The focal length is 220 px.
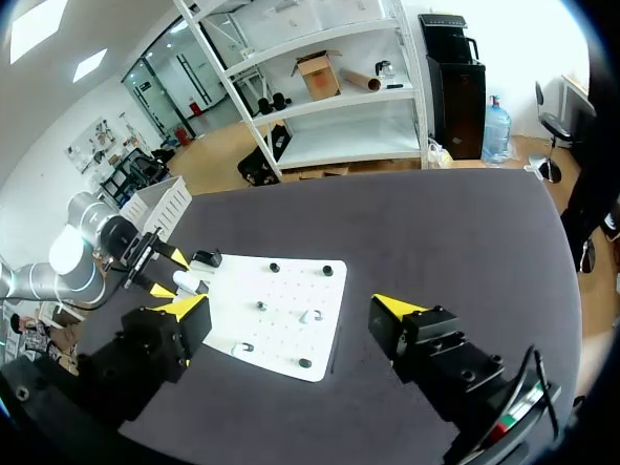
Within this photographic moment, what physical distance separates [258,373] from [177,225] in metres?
0.448

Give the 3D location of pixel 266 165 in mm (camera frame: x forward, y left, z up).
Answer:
(1750, 352, 554)

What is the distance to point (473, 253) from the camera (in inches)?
9.27

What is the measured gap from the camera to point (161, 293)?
0.298 m

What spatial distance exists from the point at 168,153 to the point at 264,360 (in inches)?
187.41

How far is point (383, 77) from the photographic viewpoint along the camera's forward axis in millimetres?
1113

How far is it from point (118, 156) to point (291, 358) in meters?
4.611

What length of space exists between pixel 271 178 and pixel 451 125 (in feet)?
4.805

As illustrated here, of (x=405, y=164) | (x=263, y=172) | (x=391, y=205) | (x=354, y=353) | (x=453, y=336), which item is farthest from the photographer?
(x=263, y=172)

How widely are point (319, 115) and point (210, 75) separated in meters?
2.581

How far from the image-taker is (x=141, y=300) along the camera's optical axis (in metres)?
0.386

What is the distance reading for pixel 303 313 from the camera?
0.878 ft

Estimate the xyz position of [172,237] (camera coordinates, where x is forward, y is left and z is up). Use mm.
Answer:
(490, 349, -17)

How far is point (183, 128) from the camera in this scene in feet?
11.959

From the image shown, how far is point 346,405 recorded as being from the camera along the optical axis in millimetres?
185

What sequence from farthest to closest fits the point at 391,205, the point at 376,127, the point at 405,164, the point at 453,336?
the point at 376,127, the point at 405,164, the point at 391,205, the point at 453,336

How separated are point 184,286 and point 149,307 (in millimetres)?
172

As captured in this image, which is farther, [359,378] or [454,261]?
[454,261]

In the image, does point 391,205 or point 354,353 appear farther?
point 391,205

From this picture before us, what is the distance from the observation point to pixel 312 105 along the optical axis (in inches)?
46.40

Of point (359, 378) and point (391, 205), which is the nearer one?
point (359, 378)

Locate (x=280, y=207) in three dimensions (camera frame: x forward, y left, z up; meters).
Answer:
(0.414, 0.055, 0.047)

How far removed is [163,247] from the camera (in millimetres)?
334
